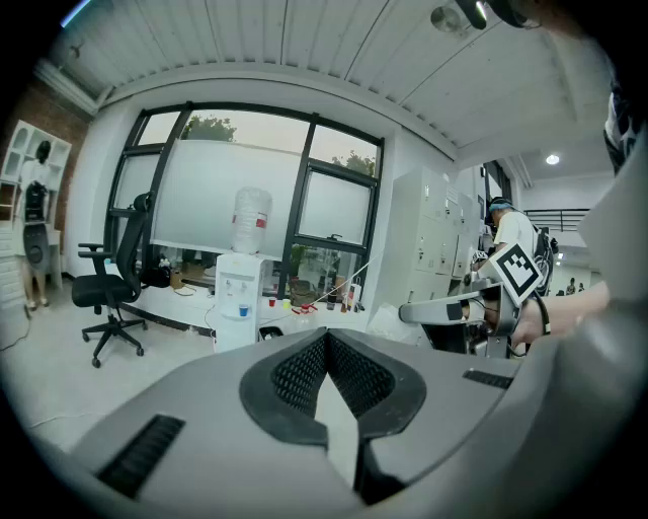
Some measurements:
Question: How far is the spot at pixel (x=349, y=193) from me, looking through this camera? Reply in plain English.
Answer: It's 1.66 m away.

Question: Which is farther from the spot the photo was taken from, the spot at pixel (x=380, y=203) or the spot at pixel (x=399, y=233)? Reply in plain English.
Answer: That would be the spot at pixel (x=380, y=203).

Question: Figure out whether the spot at pixel (x=211, y=282) or the spot at pixel (x=199, y=304) is nearer the camera. Reply in plain English.
Answer: The spot at pixel (x=199, y=304), by the look of it.

Question: Give me the depth of the spot at pixel (x=212, y=153). Reply in plain English.
Answer: Looks like 1.24 m.

